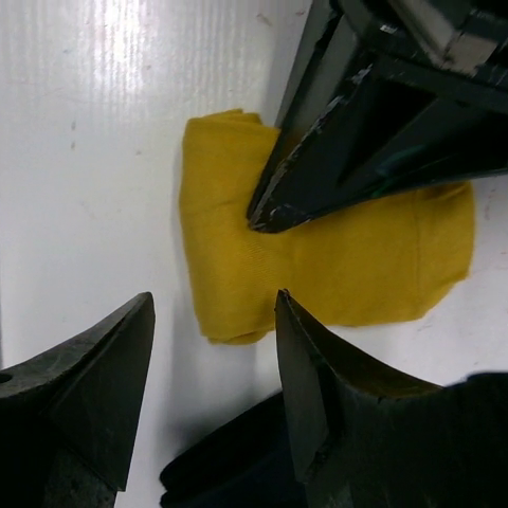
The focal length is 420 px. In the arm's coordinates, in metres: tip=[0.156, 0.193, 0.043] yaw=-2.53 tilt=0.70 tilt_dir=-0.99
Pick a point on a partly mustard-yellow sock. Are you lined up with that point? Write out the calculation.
Partly mustard-yellow sock: at (378, 261)
Where the gripper would land if it went straight down: (213, 291)
Offset right in the image ≈ 0.069 m
Offset up in the image ≈ 0.009 m
Image right, in the arm's axes = (cos(yaw), sin(yaw)) = (cos(-2.53), sin(-2.53)) = (-0.819, -0.574)
Image up, in the arm's axes = (-sin(yaw), cos(yaw)) = (0.574, -0.819)
Move = offset right × image right + offset up × image up = 0.069 × (-0.819, -0.574) + 0.009 × (0.574, -0.819) = (-0.051, -0.047) m
Target = tip + move = (0.156, 0.193) + (-0.051, -0.047) = (0.105, 0.146) m
Distance to move = √((-0.051)² + (-0.047)²) = 0.069 m
Lined up (within 0.02 m)? 0.069 ≥ 0.02, so no
